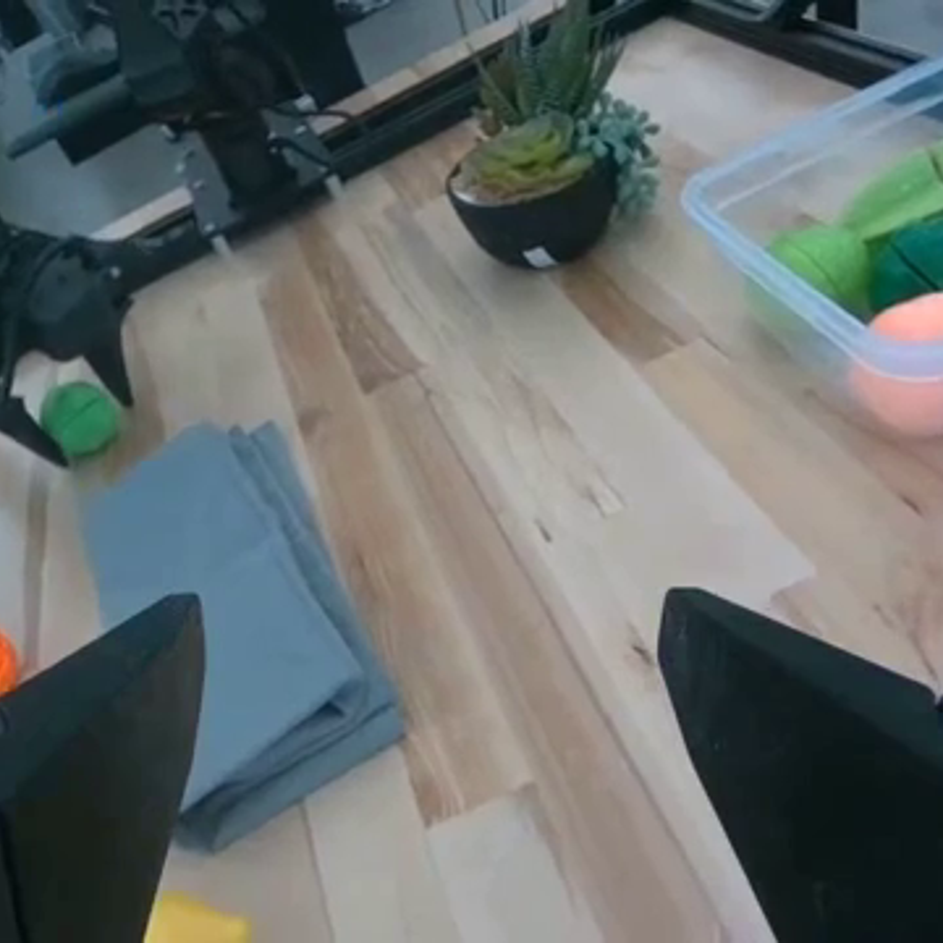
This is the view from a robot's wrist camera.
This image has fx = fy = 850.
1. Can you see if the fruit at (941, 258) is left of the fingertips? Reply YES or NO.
NO
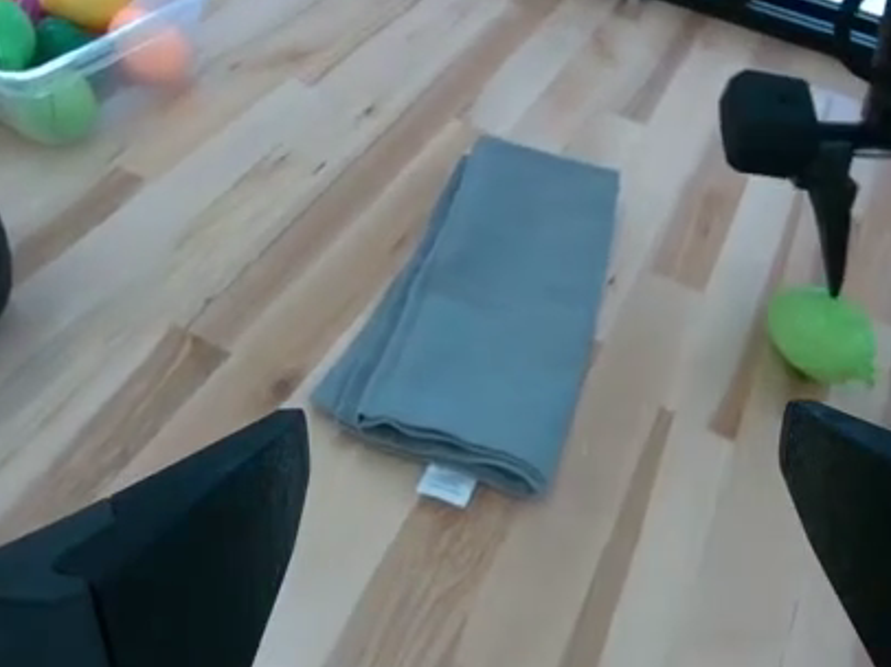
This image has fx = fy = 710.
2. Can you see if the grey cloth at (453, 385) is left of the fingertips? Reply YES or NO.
YES
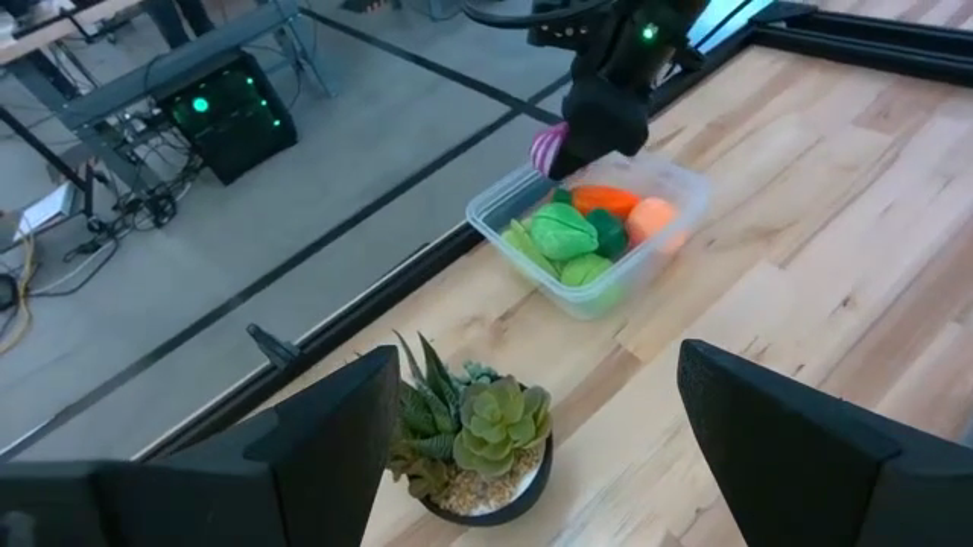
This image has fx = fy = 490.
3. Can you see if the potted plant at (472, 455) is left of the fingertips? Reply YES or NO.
YES
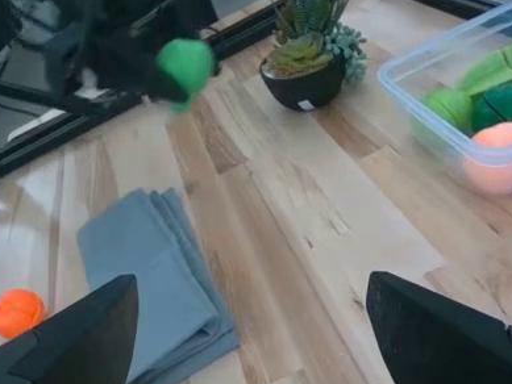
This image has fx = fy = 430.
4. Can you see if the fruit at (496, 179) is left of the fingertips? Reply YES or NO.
NO
